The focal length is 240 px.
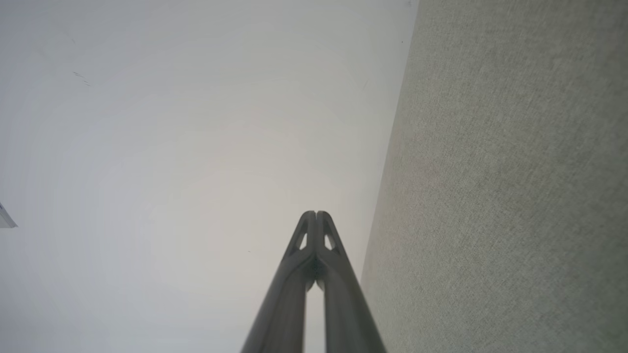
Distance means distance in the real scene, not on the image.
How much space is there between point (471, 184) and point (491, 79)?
7.6cm

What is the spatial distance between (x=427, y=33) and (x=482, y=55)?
0.408 feet

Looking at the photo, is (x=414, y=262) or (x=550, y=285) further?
(x=414, y=262)

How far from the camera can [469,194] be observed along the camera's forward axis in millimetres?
186

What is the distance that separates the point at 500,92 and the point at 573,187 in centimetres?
7.5

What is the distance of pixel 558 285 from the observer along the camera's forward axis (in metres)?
0.120

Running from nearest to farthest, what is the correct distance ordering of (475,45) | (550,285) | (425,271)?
(550,285), (475,45), (425,271)

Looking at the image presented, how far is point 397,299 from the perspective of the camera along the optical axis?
332mm

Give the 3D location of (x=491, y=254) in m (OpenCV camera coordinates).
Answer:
(0.124, 0.054, 0.164)

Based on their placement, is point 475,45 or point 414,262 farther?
point 414,262

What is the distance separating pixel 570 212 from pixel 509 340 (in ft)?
0.309

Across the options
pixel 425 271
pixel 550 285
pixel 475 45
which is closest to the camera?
pixel 550 285

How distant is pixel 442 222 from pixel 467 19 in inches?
6.82

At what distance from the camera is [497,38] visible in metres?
0.159

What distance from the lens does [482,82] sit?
17.2 centimetres

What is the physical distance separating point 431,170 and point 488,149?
79 mm

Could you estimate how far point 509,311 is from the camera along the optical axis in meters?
0.149

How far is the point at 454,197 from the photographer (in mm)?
206

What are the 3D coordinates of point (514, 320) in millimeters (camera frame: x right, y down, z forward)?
(126, 90, 146)

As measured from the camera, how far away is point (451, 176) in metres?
0.210

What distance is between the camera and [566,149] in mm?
116

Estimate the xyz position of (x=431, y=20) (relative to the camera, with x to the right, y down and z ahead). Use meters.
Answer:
(0.130, -0.172, 0.261)

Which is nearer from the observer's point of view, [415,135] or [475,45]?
[475,45]
